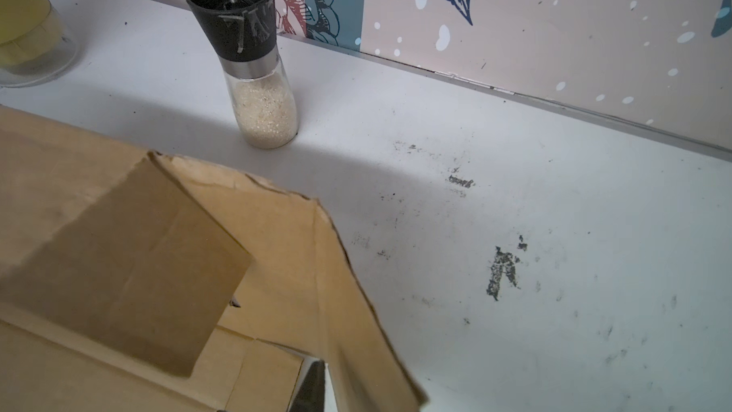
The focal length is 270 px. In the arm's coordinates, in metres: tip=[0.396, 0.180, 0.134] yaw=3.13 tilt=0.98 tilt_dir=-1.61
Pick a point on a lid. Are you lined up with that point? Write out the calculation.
Lid: pixel (232, 5)
Spot straight below the gripper: (343, 377)
Error right in the image ≈ -0.087 m
Error up in the image ≈ 0.222 m
Image right, in the arm's axes = (cos(yaw), sin(yaw)) = (cos(3.13), sin(3.13)) = (-1.000, 0.012)
Image up, in the arm's axes = (-sin(yaw), cos(yaw)) = (-0.012, -1.000)
Move = error right × image right + error up × image up = -0.087 × (-1.000, 0.012) + 0.222 × (-0.012, -1.000) = (0.084, -0.223) m
New position = tip + move = (0.396, 0.180) + (0.084, -0.223) = (0.480, -0.043) m
Distance to move = √(0.084² + (-0.223)²) = 0.238 m
Lined up (within 0.02 m)? 0.238 ≥ 0.02, so no
